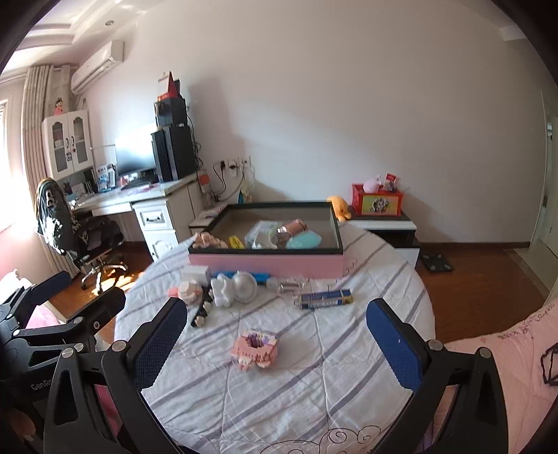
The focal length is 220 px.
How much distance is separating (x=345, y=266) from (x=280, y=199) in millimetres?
1253

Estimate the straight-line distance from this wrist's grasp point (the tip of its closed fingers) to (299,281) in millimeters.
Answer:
234

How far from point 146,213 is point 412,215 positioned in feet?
6.322

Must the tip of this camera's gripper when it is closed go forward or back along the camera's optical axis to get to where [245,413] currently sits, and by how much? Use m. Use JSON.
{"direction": "forward", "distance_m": 0.037}

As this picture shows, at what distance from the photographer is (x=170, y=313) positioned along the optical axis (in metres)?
0.089

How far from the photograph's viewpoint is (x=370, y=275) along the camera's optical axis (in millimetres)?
345

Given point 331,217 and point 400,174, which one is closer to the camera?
point 331,217

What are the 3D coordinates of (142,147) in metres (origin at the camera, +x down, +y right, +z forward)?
(-0.723, -1.051, 1.354)

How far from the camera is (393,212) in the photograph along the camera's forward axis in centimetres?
127.2

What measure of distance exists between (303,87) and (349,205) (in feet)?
2.988

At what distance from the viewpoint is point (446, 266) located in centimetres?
130.4

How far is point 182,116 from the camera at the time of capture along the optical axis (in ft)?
4.026

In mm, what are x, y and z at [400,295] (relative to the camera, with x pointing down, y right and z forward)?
(89, 198, 289)

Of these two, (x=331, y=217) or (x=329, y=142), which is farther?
(x=329, y=142)

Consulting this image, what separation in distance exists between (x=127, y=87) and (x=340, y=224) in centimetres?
216.2

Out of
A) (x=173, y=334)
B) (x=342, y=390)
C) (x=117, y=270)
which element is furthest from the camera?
(x=117, y=270)

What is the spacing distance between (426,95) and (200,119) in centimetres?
171.9

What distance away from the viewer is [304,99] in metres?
1.219

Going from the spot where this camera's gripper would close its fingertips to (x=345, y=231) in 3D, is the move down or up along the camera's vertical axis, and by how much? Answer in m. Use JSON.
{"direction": "up", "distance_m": 0.056}

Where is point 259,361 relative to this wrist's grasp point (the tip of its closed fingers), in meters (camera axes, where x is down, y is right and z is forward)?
(0.100, -0.019, 0.083)

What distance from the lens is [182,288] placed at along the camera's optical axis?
0.323m

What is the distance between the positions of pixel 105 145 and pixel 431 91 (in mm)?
2959

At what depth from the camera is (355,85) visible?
1114 millimetres

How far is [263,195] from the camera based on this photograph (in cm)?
158.2

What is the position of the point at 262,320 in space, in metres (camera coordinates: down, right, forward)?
(0.114, -0.018, 0.289)

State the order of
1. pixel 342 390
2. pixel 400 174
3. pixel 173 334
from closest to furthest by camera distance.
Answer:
pixel 173 334, pixel 342 390, pixel 400 174

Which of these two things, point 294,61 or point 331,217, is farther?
point 294,61
